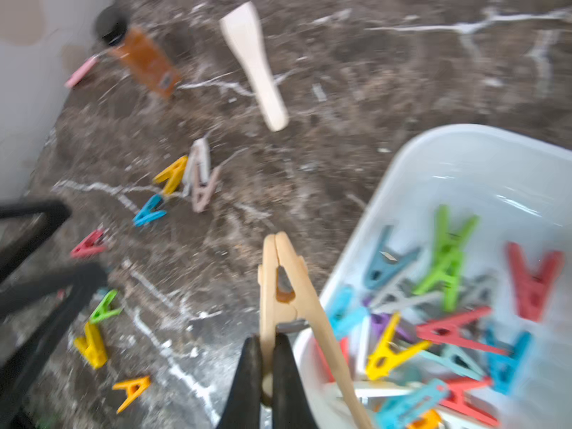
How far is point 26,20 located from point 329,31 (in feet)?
1.754

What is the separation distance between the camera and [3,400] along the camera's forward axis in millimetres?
99

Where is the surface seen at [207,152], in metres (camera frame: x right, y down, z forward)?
(-0.107, -0.078, 0.313)

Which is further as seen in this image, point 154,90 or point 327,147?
point 154,90

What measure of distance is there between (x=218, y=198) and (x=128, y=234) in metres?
0.146

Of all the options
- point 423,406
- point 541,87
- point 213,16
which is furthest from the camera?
point 213,16

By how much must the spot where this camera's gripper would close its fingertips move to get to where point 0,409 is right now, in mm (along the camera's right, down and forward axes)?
(-123, 33, 4)

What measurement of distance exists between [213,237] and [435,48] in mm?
322

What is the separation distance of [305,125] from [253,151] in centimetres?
7.1

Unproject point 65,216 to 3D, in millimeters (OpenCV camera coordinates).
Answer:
(-164, 1, 165)

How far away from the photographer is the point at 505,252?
22.6cm

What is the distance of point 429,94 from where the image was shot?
270 millimetres

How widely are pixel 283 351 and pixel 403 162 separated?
0.549 feet

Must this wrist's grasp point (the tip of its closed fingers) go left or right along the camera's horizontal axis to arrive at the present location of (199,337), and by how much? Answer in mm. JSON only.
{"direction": "left", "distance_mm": 93}

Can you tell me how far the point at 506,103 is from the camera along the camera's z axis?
25.2 cm

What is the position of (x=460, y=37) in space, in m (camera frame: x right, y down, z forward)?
(0.186, -0.178, 0.275)

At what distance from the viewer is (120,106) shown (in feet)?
1.257

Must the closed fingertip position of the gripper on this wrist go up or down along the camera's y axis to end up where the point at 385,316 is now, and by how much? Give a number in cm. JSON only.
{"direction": "down", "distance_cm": 3.5}

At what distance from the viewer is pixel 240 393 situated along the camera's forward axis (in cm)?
6.6

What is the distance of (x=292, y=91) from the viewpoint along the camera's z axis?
310 mm

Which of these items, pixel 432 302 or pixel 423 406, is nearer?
pixel 423 406

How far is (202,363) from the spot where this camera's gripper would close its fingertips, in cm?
21.8

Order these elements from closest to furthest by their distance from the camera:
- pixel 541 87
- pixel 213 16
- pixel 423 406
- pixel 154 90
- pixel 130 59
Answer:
1. pixel 423 406
2. pixel 541 87
3. pixel 130 59
4. pixel 154 90
5. pixel 213 16

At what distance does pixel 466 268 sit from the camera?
0.754 feet

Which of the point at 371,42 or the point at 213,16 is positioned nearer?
the point at 371,42

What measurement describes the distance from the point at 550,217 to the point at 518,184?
39 millimetres

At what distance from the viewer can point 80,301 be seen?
122mm
